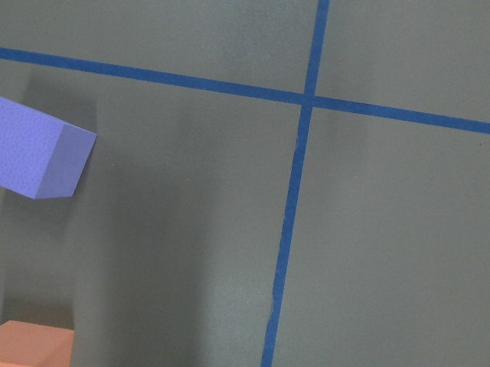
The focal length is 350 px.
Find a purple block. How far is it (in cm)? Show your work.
Pixel: (39, 160)
Edge pixels: (18, 192), (49, 114)
Span in the image = √((49 - 18)² + (192 - 114)²) = 84 px
True span ≈ 6.3 cm
Distance from the camera = focal length · true span / span in the image = 350 · 6.3 / 84 = 26.2 cm
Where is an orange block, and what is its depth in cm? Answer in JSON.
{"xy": [34, 345], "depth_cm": 28.8}
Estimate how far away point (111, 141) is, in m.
0.32
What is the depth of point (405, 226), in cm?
32.8
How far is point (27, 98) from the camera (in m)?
0.32
